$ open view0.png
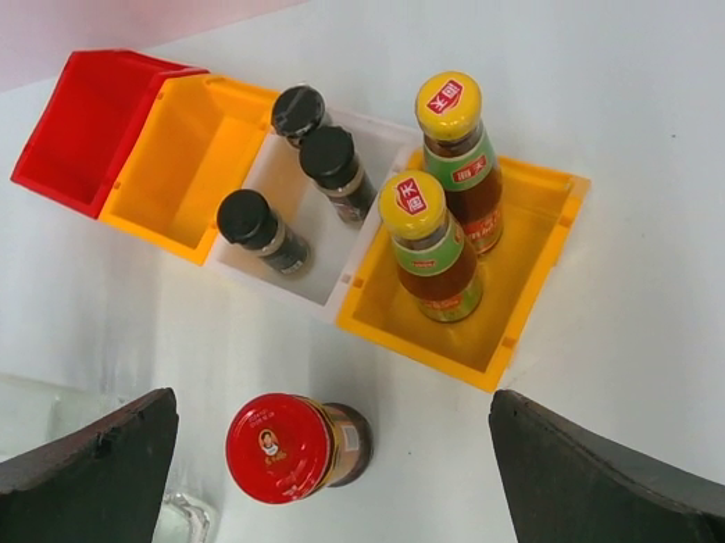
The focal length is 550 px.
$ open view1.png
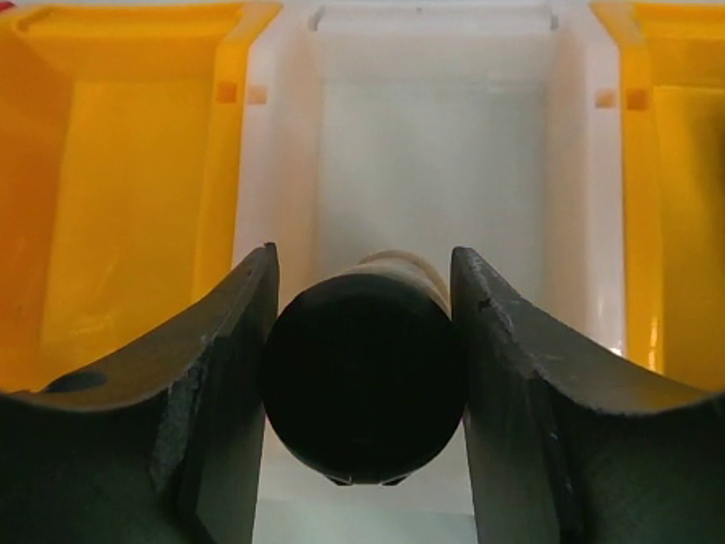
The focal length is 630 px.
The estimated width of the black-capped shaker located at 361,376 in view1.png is 0.04 meters.
